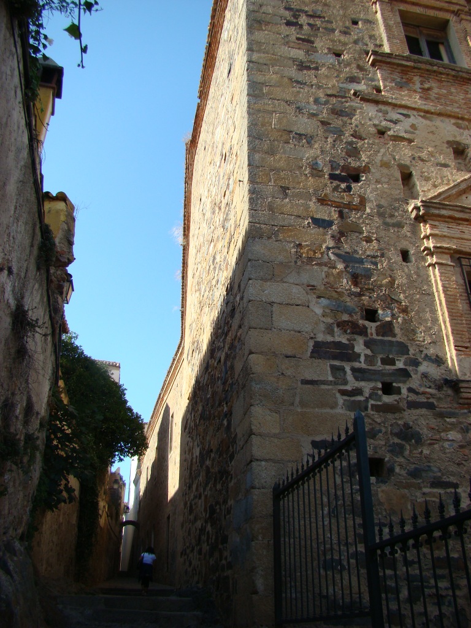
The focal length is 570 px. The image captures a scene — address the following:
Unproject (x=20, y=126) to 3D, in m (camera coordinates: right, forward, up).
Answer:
(-1.55, 4.09, 1.36)

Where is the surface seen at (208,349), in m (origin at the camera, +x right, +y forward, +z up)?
(-0.38, 7.86, -0.50)

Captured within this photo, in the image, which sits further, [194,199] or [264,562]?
[194,199]

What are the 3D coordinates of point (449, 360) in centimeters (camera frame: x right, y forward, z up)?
(209, 553, -45)

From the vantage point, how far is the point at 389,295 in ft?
19.0

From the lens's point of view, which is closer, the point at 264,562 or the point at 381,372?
the point at 264,562

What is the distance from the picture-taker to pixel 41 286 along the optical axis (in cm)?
525

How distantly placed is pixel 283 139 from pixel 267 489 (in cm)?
386

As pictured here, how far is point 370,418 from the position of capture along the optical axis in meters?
5.09

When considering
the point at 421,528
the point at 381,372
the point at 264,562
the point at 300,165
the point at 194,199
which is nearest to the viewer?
the point at 421,528

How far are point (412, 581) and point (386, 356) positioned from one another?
6.40 ft

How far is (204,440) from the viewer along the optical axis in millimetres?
7430

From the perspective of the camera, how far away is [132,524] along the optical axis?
25828mm

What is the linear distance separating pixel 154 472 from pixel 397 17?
14450mm

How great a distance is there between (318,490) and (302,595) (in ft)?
3.64

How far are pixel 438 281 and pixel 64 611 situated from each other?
4.90 meters

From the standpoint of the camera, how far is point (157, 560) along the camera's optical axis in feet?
47.5

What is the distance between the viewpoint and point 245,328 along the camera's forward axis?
546 centimetres

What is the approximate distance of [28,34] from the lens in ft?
13.4

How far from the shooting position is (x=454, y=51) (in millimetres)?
8180

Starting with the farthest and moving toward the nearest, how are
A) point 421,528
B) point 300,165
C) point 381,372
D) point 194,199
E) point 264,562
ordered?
point 194,199 > point 300,165 > point 381,372 > point 264,562 > point 421,528

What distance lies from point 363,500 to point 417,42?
740 centimetres

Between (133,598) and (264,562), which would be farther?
(133,598)
